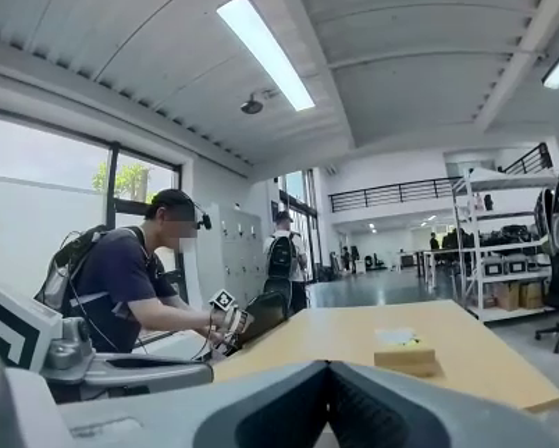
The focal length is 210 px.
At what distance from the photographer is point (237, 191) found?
3.371 metres

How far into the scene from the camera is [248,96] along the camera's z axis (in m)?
2.135

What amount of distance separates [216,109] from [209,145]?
650 mm

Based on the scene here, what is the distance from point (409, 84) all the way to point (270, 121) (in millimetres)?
1637

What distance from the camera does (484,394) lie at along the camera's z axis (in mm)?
213

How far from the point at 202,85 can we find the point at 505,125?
3.899 meters

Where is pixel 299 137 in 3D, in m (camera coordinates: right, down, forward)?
(0.248, -1.229, 2.919)

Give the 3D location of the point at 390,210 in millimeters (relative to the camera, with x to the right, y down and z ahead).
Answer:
(2624, -383, 4608)

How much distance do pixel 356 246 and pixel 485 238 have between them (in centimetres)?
366.1

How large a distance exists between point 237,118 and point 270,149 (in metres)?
0.829

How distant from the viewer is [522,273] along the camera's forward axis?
134.8 centimetres

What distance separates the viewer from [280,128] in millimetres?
2713

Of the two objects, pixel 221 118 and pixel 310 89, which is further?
pixel 221 118

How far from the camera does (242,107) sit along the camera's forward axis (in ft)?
5.805

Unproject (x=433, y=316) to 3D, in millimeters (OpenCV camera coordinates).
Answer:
(714, 429, 752)

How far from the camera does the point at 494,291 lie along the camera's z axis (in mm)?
1682

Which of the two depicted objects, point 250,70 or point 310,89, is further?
point 310,89

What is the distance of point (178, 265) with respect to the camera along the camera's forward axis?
8.396 ft

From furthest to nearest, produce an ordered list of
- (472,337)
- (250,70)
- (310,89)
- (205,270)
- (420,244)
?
(420,244) → (205,270) → (310,89) → (250,70) → (472,337)

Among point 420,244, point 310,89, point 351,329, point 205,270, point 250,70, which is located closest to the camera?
point 351,329

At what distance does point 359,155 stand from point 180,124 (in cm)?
240.4

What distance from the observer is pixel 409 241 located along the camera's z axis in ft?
15.075

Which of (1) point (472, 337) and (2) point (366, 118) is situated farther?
(2) point (366, 118)
